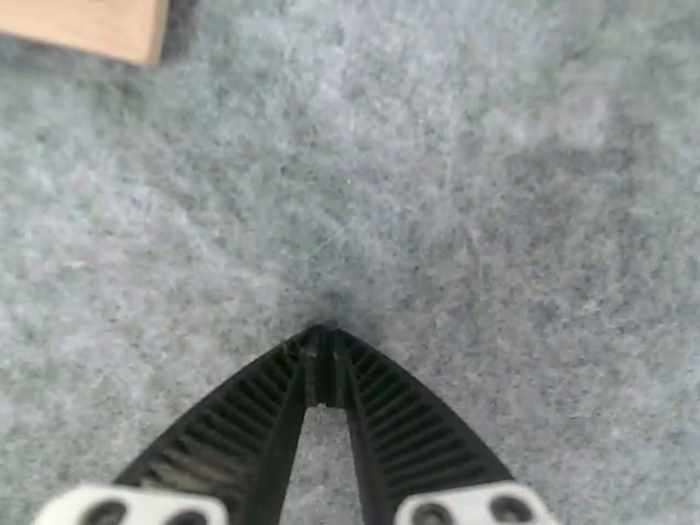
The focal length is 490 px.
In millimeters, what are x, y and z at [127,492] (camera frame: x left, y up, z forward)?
(34, -34, 72)

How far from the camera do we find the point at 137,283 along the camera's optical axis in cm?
11.1

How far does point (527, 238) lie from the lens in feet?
0.39

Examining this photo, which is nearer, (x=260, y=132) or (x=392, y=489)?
(x=392, y=489)

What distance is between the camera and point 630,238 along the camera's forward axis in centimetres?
12.0

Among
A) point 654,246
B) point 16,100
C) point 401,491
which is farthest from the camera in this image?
point 654,246

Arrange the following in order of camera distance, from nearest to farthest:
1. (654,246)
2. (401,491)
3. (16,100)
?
(401,491)
(16,100)
(654,246)

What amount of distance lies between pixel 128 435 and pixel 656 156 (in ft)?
0.47

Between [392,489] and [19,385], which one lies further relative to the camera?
[19,385]

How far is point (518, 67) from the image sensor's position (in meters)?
0.11

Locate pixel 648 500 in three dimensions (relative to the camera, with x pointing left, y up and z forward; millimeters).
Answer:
(-82, -68, 141)

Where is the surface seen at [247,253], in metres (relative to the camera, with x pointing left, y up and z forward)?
(0.026, 0.002, 0.112)

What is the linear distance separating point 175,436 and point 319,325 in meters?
0.04

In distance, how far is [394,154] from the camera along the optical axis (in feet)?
0.36

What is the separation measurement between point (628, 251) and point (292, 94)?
0.288ft

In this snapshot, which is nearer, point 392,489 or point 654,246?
point 392,489

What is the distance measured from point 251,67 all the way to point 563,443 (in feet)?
0.40

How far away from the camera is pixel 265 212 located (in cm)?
11.0

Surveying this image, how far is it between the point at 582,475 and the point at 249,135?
12.5 cm

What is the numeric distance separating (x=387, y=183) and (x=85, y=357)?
0.263 feet

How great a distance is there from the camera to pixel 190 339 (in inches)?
4.56

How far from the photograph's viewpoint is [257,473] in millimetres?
81

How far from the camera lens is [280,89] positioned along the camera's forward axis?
0.10 m
